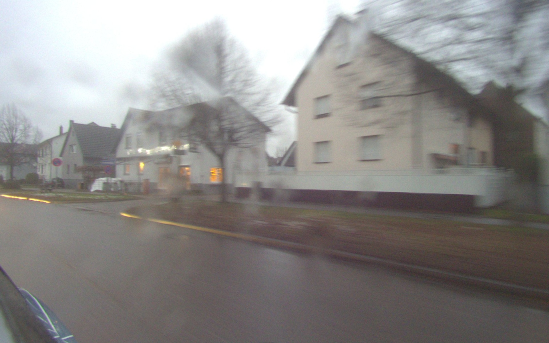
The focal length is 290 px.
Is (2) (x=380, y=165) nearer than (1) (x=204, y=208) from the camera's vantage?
No

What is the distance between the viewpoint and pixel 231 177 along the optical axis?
87.1ft

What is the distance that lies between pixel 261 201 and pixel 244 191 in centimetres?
655

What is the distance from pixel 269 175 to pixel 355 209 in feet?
27.8

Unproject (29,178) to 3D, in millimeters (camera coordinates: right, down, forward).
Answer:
(-41667, 1289, 49279)

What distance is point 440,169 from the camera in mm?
11758

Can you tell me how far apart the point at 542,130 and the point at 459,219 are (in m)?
27.0

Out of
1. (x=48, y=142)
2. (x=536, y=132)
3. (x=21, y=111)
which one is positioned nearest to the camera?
(x=536, y=132)

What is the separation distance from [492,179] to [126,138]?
32671 mm

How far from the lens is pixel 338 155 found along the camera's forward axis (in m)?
16.8

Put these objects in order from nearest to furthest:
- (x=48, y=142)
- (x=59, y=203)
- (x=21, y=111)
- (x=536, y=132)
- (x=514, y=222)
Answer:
(x=514, y=222) < (x=59, y=203) < (x=536, y=132) < (x=21, y=111) < (x=48, y=142)

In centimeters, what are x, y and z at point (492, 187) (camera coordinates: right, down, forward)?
(981, 71, 1262)

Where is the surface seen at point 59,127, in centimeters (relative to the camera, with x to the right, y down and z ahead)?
(-4075, -814, 5507)

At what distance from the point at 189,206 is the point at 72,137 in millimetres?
39031

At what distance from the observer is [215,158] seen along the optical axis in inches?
999

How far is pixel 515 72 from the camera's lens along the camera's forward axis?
22.5 feet

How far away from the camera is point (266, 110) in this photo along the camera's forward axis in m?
13.2

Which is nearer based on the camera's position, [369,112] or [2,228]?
[2,228]

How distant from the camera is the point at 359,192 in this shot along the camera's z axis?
1377cm

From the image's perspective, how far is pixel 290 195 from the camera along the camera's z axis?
53.7ft

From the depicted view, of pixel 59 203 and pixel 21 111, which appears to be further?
pixel 21 111

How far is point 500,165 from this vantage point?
47.0ft

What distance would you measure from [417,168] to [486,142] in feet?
55.2
